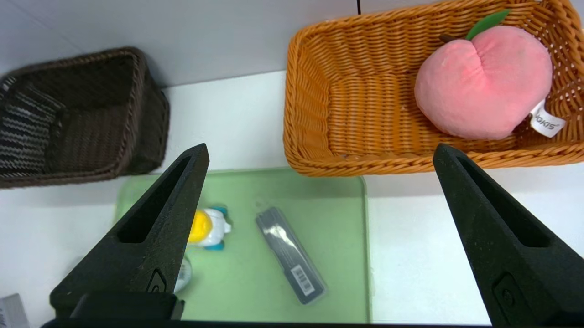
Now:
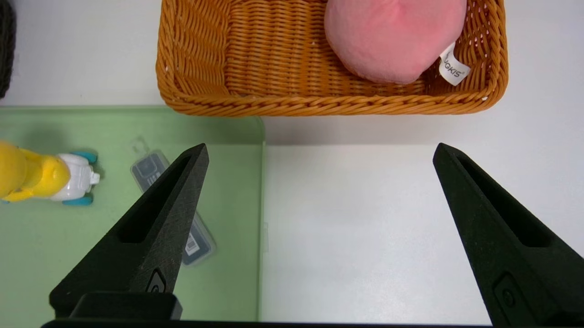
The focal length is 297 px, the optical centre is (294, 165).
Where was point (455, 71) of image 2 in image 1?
[548, 124]
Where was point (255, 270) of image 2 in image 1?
[364, 312]
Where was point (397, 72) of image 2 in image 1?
[489, 130]
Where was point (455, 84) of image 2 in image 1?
[550, 136]
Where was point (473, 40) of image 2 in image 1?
[564, 95]
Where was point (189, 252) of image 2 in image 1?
[306, 293]
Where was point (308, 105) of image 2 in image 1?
[411, 164]
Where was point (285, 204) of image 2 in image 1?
[388, 251]
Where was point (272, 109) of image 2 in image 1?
[380, 169]
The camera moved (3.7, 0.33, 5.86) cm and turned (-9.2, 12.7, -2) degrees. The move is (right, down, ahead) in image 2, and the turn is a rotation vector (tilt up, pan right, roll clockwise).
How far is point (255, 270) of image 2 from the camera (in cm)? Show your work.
In image 1: (364, 312)
Lens distortion: small
Without the rotation = (364, 312) rotated by (9.2, -12.7, 2) degrees = (291, 255)
Disparity in x = 291 - 255 = 36 px
Pixels from centre = 291 - 294 = -3 px
Depth = (focal length * move right - pixels from centre * move ahead) / disparity = (297 * 3.7 - (-3) * 5.86) / 36 = (1098.9 - (-17.58)) / 36 = 1116.48 / 36 = 31.0 cm
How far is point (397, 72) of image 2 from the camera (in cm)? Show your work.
In image 1: (489, 130)
Lens distortion: small
Without the rotation = (489, 130) rotated by (9.2, -12.7, 2) degrees = (411, 92)
Disparity in y = 92 - 72 = 20 px
Pixels from centre = 92 - 165 = -73 px
Depth = (focal length * move down - pixels from centre * move ahead) / disparity = (297 * 0.33 - (-73) * 5.86) / 20 = (98.01 - (-427.78)) / 20 = 525.79 / 20 = 26.3 cm
